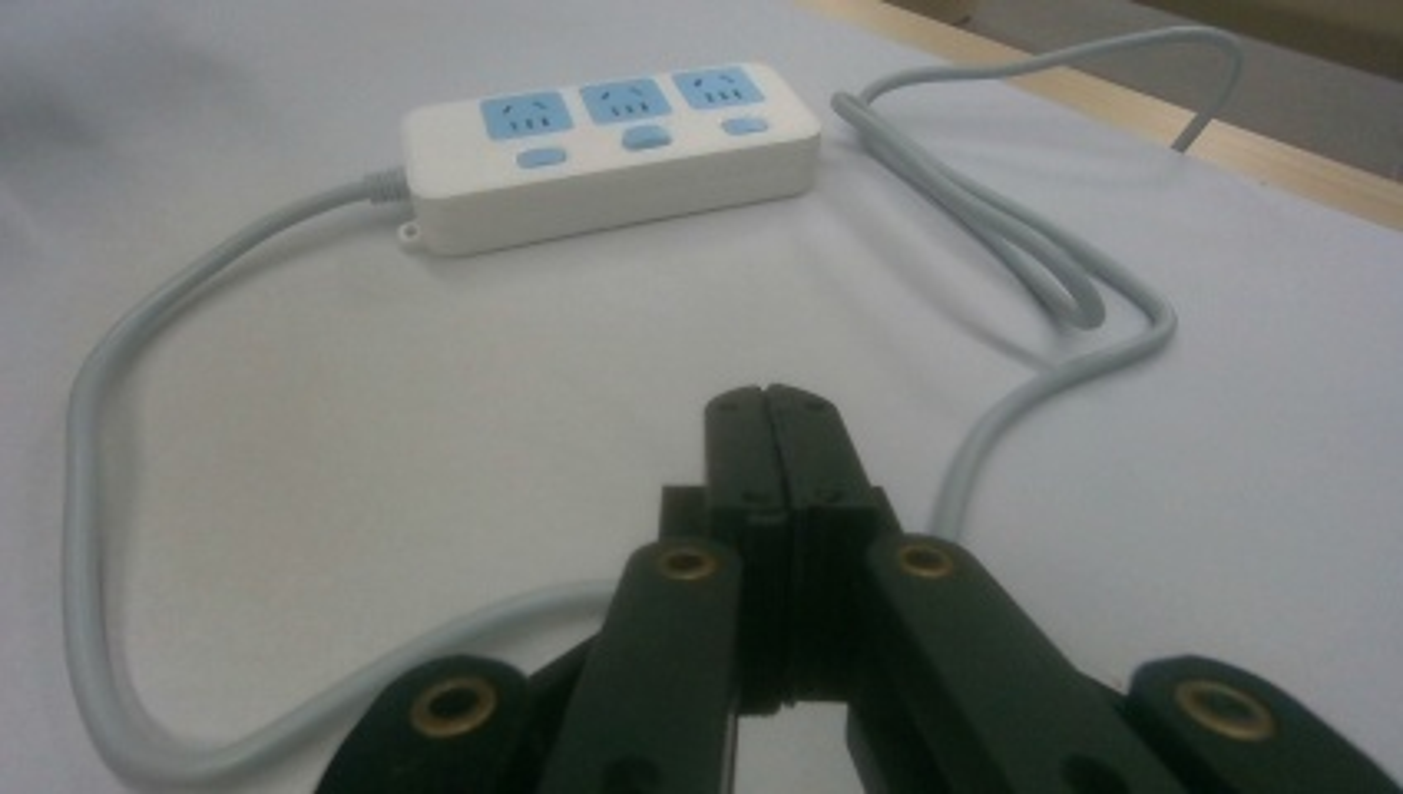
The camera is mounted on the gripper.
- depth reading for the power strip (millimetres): 273
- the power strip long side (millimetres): 163
